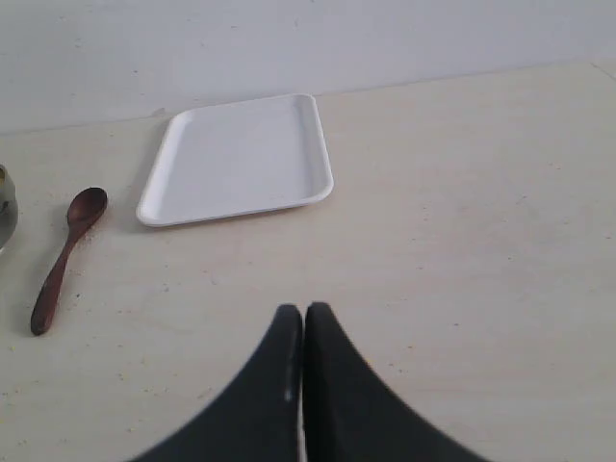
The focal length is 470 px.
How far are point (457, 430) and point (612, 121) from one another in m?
0.403

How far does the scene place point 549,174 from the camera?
1.465 ft

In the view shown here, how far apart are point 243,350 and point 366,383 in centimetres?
26.3

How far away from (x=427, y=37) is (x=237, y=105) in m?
0.267

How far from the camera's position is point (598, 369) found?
0.938ft

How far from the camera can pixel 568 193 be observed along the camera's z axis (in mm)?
421

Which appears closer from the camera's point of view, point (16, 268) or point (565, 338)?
point (565, 338)

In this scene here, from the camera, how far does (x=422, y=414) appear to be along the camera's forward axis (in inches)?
10.91

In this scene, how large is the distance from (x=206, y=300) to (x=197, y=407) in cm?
9.0

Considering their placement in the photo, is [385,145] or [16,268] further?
[385,145]

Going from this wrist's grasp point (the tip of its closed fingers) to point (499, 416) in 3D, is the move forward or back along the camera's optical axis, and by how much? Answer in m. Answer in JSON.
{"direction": "forward", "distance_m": 0.150}

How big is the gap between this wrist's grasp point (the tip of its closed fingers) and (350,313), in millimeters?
230

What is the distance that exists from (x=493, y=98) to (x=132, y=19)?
45.8 centimetres

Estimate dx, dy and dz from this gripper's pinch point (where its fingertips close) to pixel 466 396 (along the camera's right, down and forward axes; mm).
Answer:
(95, 77, 162)

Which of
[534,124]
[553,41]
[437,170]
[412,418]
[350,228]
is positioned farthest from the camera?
[553,41]

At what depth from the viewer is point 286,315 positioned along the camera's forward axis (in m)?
0.109

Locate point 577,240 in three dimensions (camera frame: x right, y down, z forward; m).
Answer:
(0.213, 0.023, 0.374)

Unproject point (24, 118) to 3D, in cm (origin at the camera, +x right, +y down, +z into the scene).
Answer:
(-39.9, -13.0, 67.9)

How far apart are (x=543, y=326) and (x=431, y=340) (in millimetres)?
73

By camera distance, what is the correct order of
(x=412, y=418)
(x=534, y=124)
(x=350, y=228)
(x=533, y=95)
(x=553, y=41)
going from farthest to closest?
(x=553, y=41)
(x=533, y=95)
(x=534, y=124)
(x=350, y=228)
(x=412, y=418)

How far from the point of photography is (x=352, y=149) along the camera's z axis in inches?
20.93

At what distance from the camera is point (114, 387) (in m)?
0.319

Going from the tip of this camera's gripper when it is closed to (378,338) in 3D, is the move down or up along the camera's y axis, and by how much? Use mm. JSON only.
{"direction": "down", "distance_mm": 55}

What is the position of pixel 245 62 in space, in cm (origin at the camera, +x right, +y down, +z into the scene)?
(-8.0, -19.8, 63.4)

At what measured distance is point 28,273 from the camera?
426 mm

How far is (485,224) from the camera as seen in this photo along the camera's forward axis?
15.83 inches

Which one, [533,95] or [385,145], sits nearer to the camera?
[385,145]
